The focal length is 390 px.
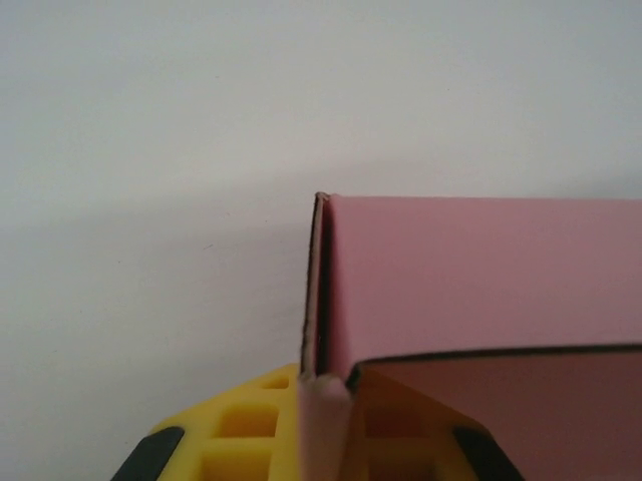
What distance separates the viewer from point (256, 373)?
0.139 metres

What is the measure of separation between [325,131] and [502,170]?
9.0 centimetres

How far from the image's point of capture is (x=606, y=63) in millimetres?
242

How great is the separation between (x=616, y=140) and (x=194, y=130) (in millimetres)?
222

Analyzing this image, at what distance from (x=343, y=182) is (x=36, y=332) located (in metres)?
0.139

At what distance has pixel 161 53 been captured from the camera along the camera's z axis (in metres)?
0.241

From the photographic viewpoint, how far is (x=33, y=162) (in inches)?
7.53

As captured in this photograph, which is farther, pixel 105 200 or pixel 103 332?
pixel 105 200

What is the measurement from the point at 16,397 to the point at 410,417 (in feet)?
0.452

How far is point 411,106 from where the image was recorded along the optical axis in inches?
8.55

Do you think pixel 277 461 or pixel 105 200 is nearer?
pixel 277 461

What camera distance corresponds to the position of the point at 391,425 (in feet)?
0.234

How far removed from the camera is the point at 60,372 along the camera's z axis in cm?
13.8

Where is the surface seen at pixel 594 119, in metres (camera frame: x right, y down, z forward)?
(0.152, -0.066, 0.214)

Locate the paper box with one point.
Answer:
(482, 272)

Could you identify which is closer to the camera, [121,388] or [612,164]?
[121,388]

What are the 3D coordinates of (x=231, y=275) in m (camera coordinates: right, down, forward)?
(-0.035, 0.014, 0.160)

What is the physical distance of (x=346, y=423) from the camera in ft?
0.213
